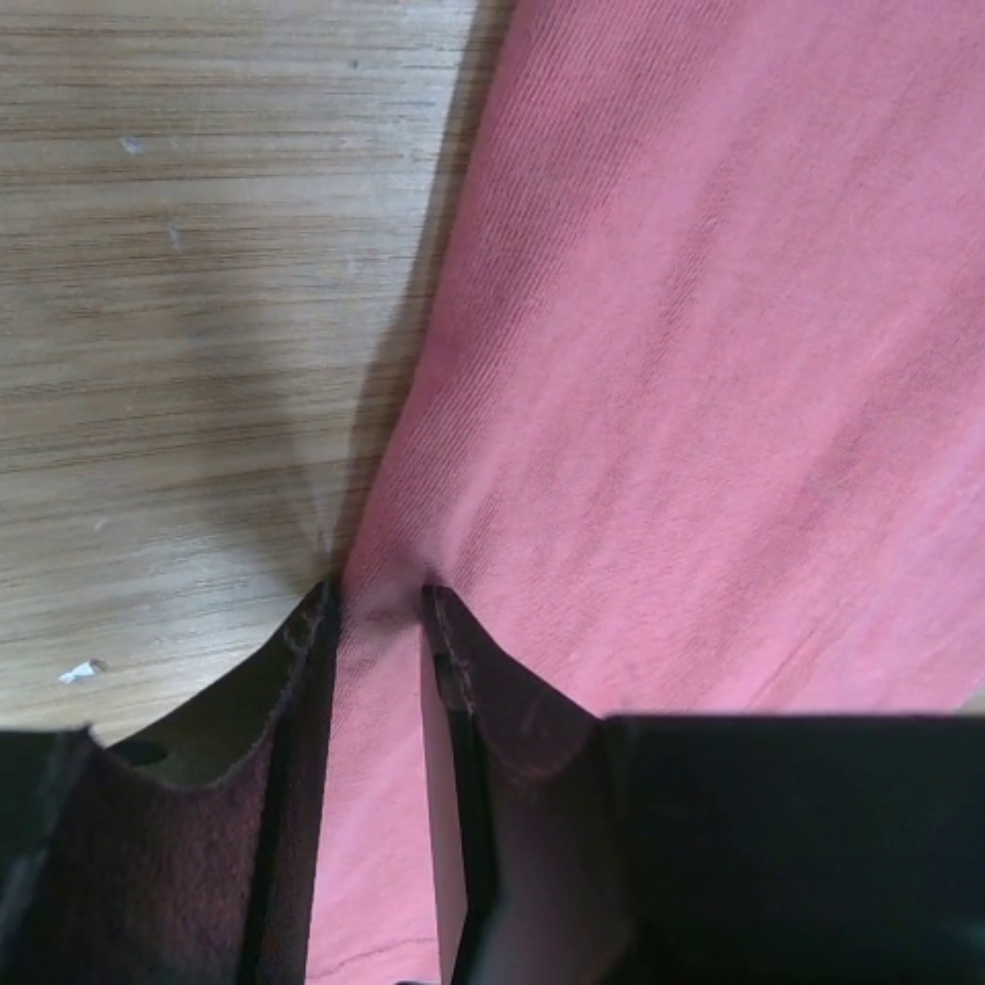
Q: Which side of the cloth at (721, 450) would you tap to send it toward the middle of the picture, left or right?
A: right
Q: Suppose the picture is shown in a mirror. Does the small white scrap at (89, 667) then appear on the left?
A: no
